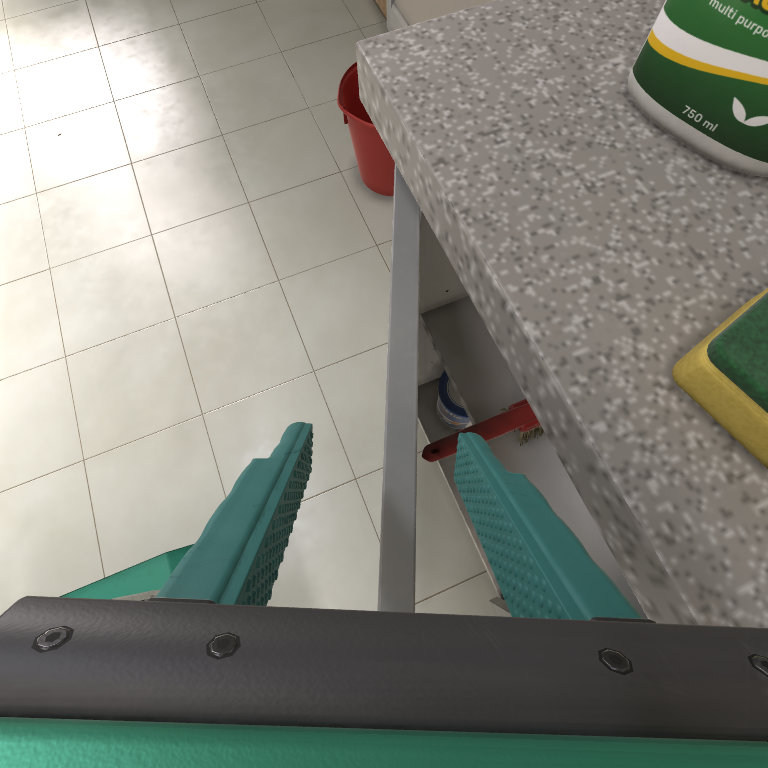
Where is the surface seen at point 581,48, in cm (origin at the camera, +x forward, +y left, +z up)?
(27.2, -12.3, 20.9)

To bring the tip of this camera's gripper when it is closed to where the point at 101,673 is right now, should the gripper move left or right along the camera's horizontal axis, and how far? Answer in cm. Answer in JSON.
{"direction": "left", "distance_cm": 3.8}

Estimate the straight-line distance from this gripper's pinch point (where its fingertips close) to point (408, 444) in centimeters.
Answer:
3.0

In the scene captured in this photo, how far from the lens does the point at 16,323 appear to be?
1.204 meters

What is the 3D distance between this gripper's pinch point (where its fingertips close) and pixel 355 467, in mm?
866

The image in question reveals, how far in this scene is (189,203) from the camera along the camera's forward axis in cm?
133.3

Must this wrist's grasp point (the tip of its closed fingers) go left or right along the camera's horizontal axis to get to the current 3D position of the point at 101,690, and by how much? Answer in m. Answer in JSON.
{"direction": "left", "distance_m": 0.036}

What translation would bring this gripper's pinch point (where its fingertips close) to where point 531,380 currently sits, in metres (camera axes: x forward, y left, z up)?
(0.014, -0.074, 0.034)

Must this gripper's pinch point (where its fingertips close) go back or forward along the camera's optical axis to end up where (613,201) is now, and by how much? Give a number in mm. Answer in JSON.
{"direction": "forward", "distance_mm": 26}

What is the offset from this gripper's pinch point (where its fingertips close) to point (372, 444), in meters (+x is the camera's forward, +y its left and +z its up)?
(0.865, 0.028, -0.117)

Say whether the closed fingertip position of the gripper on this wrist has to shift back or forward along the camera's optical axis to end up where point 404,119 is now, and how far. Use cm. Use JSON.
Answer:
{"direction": "forward", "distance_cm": 4.9}

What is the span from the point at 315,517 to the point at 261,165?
3.570 ft

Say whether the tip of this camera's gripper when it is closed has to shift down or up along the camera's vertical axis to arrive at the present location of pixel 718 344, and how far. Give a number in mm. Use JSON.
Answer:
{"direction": "up", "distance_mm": 47}

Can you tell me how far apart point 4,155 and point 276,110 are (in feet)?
2.913

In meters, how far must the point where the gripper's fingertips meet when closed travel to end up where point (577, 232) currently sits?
0.150

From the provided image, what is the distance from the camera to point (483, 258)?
22.2cm

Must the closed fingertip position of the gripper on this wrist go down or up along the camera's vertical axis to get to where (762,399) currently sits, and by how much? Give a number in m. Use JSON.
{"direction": "up", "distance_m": 0.026}

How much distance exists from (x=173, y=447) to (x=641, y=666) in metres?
1.162

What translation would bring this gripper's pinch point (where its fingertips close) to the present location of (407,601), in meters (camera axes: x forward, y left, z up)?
(0.002, -0.011, -0.072)

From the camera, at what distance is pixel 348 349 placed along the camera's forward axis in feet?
3.799
